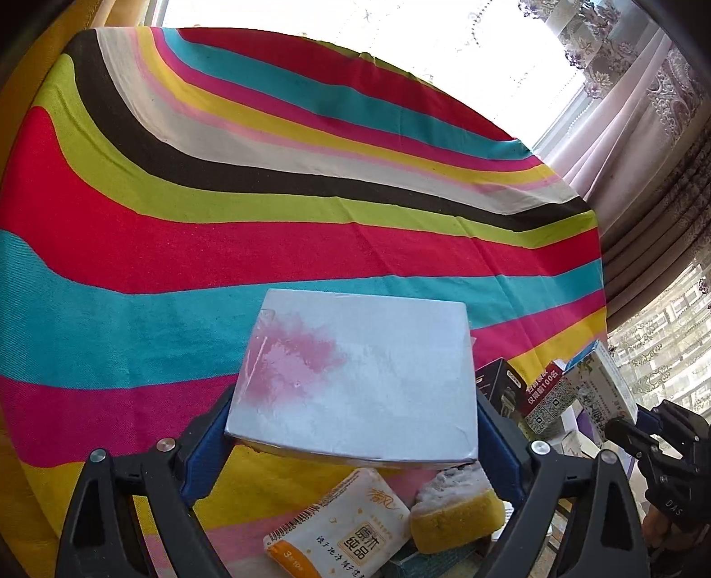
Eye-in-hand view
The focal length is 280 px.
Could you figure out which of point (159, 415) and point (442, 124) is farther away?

Point (442, 124).

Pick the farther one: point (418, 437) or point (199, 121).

Point (199, 121).

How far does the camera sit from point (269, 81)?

Around 32.4cm.

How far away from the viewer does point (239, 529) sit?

Around 9.7cm.

